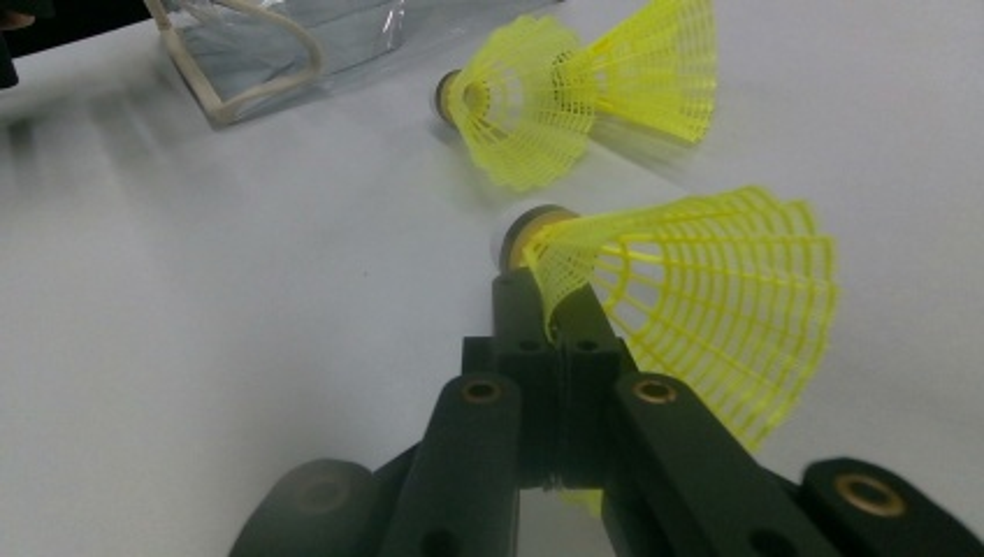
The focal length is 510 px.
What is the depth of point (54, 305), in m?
0.205
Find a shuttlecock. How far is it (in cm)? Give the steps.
Position in the image: (523, 98)
Endpoints: (454, 123), (712, 49)
Apparent size = √((712 − 454)² + (123 − 49)²) = 268 px
True size ≈ 11.3 cm
Distance from the camera = focal length × true size / apparent size = 510 × 11.3 / 268 = 21.5 cm
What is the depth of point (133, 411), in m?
0.163
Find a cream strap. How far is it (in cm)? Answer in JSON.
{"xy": [219, 110], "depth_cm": 27.9}
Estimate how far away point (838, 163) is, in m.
0.194
